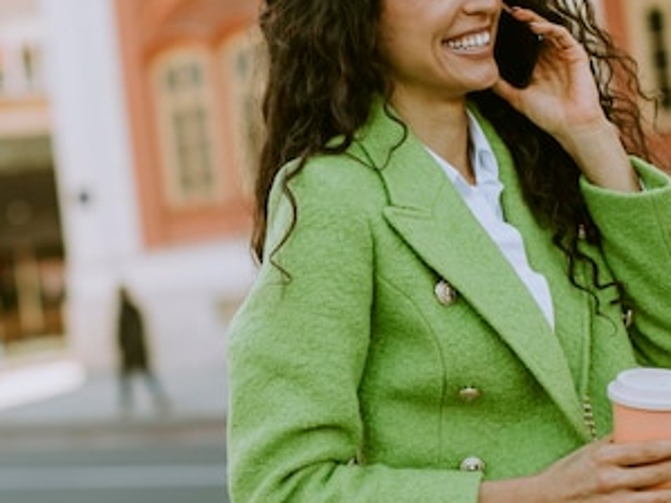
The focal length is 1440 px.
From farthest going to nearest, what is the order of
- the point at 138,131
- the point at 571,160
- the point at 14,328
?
the point at 14,328 → the point at 138,131 → the point at 571,160

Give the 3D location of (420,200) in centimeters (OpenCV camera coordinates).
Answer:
(12, -7, 200)

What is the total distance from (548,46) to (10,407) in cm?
2081

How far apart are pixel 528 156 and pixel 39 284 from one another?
36.6 metres

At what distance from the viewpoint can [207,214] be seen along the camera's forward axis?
73.7ft

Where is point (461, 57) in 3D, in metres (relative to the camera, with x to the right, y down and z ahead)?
(0.18, -0.28, 2.10)

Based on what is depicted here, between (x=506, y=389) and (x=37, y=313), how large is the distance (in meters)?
36.8

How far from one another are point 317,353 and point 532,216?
489 millimetres

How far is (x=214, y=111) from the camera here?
22.3 m

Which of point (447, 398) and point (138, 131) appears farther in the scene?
point (138, 131)

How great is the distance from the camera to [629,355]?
2143 millimetres

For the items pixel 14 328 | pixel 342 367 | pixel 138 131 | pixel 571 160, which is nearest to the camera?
pixel 342 367

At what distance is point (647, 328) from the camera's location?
2234mm

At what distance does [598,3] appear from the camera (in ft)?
63.6

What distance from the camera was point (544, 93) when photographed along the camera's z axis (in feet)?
7.53

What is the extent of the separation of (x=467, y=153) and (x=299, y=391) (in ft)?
1.81

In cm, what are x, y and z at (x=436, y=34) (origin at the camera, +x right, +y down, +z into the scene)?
(14, -31, 208)

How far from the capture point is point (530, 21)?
89.2 inches

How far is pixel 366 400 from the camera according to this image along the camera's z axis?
77.4 inches

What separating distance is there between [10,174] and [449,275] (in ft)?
121

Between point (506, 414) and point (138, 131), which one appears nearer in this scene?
point (506, 414)

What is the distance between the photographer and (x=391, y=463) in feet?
6.40

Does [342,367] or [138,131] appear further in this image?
[138,131]
